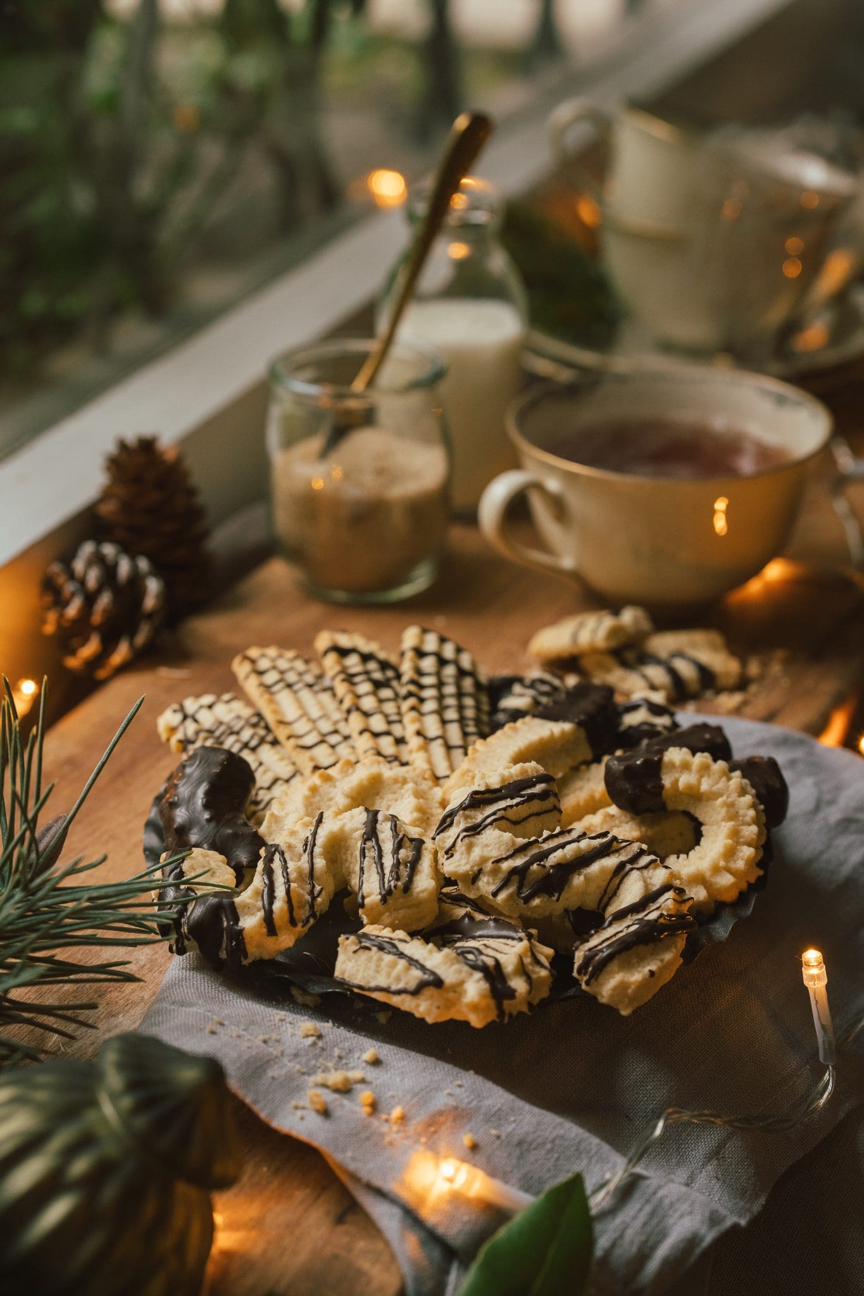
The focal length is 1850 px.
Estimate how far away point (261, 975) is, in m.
0.470
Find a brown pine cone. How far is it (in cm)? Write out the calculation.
Pixel: (158, 517)
Edge pixels: (125, 441), (194, 607)
Size in pixels = √((194 − 125)² + (607 − 441)²) = 180 px
Real size ≈ 6.0 cm
Depth = focal length × real size ÷ size in pixels = 1850 × 6.0 ÷ 180 = 61.7 cm
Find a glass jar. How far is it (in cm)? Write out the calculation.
Pixel: (469, 330)
Edge pixels: (464, 179), (475, 510)
Size in pixels = √((475 − 464)² + (510 − 179)²) = 331 px
Real size ≈ 12.2 cm
Depth = focal length × real size ÷ size in pixels = 1850 × 12.2 ÷ 331 = 68.2 cm
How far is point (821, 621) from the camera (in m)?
0.633
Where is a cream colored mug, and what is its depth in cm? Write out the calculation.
Pixel: (656, 509)
Edge pixels: (480, 515), (826, 442)
Size in pixels = √((826 − 480)² + (515 − 442)²) = 354 px
Real size ≈ 11.7 cm
Depth = focal length × real size ÷ size in pixels = 1850 × 11.7 ÷ 354 = 61.1 cm
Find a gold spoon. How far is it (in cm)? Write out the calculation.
Pixel: (425, 237)
Edge pixels: (326, 452), (480, 113)
Size in pixels = √((480 − 326)² + (452 − 113)²) = 372 px
Real size ≈ 12.4 cm
Depth = focal length × real size ÷ size in pixels = 1850 × 12.4 ÷ 372 = 61.7 cm
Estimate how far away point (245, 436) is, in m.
0.708
